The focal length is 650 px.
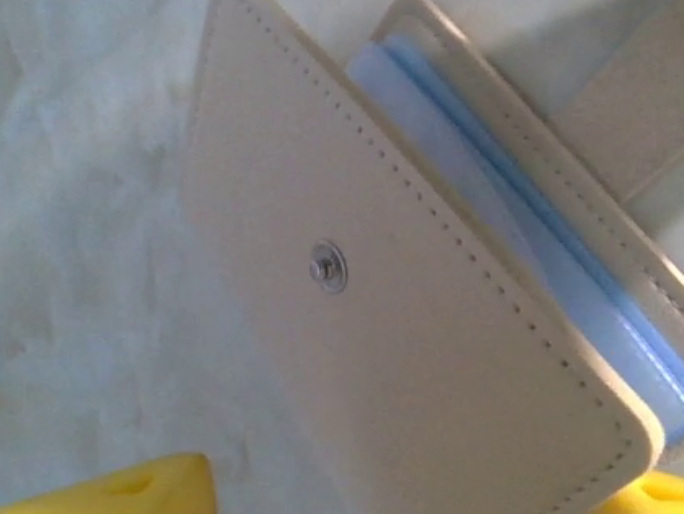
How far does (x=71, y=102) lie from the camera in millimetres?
211

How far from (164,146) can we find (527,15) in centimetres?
10.9

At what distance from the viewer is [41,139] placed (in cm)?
22.2

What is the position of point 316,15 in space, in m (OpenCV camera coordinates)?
(-0.006, -0.057, 0.154)

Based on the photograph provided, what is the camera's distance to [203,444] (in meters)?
0.19

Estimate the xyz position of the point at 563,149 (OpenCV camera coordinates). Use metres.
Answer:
(0.042, -0.021, 0.120)

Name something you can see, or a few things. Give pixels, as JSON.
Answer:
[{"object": "card holder", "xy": [418, 400]}]

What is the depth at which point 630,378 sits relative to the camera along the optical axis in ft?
0.35

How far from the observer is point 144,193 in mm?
194

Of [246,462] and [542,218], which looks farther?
[246,462]

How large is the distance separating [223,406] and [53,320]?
0.08 m

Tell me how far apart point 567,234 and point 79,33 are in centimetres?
16.7

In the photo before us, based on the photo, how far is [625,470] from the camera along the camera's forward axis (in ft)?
0.23

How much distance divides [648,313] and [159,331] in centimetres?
13.7

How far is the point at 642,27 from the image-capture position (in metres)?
0.11

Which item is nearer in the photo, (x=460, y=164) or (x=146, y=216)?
(x=460, y=164)

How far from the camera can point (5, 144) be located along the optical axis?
23.5cm

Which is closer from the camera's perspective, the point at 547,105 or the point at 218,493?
the point at 547,105
